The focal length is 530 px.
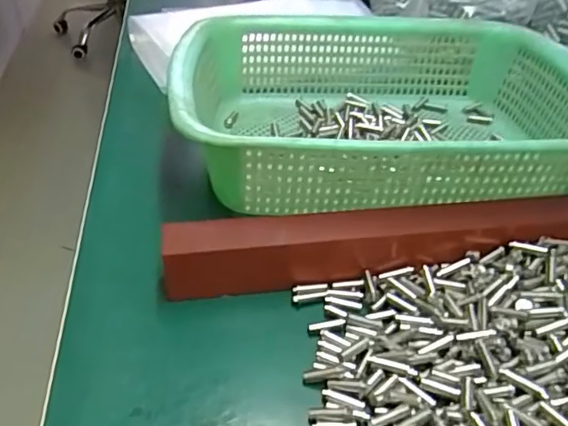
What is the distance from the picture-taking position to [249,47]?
475 millimetres

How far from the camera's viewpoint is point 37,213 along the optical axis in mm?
2019

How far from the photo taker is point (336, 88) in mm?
500

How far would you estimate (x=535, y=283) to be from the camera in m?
0.312

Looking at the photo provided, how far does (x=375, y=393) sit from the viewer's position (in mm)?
260

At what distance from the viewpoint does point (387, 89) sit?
1.627 ft

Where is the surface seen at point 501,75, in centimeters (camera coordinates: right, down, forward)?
(19.2, -12.1, 47.6)

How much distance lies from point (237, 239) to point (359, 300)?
0.264 feet

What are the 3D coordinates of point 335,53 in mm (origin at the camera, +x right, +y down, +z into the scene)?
(47, -144, 486)

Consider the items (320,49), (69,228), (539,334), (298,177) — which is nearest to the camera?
(539,334)

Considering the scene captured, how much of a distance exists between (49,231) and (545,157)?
2013 mm

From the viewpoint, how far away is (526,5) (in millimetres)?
533

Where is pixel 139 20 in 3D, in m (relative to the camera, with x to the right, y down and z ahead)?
(-0.152, -0.201, 0.566)

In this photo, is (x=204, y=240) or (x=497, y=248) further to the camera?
(x=497, y=248)

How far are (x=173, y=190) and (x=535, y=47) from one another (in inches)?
12.40

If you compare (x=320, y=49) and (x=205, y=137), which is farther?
(x=320, y=49)

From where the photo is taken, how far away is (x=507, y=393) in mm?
258

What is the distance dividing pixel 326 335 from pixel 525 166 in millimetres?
161

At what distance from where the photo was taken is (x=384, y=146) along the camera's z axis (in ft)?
0.985

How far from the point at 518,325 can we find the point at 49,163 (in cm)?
199.4

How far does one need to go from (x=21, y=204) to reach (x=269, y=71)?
1.799 metres

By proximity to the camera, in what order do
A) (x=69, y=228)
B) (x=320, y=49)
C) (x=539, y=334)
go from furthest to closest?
1. (x=69, y=228)
2. (x=320, y=49)
3. (x=539, y=334)

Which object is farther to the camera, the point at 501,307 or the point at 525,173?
the point at 525,173
